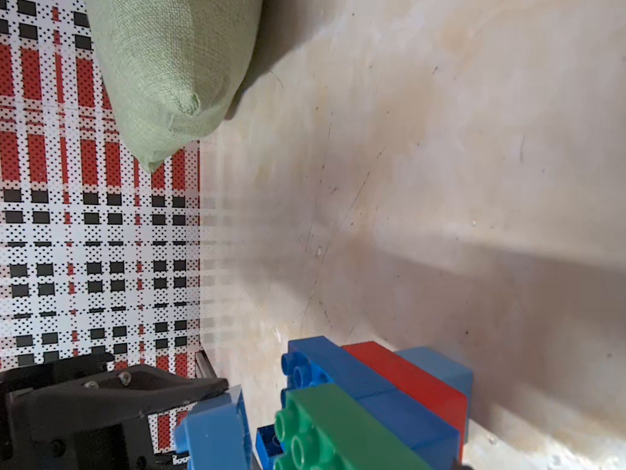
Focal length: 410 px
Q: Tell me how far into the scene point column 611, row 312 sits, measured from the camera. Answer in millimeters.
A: 111
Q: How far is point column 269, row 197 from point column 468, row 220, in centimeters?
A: 25.9
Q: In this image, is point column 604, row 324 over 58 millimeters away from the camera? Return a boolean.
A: true
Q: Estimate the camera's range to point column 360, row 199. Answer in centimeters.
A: 24.3
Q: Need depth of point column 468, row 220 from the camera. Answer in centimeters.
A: 16.2
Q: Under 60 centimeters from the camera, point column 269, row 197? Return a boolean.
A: true
